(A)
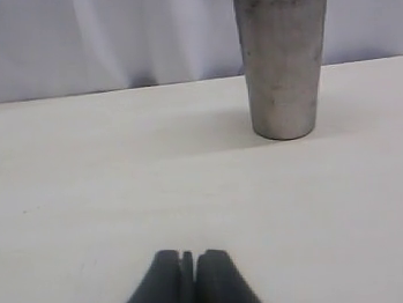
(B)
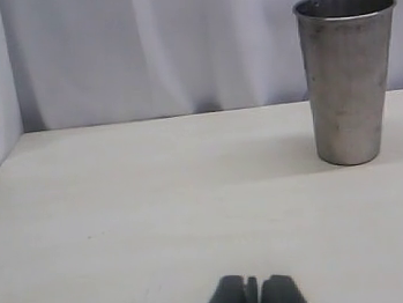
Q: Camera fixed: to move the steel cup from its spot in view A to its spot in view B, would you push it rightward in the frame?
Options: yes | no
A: yes
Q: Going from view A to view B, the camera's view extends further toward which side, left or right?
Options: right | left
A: left
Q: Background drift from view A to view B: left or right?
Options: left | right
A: right
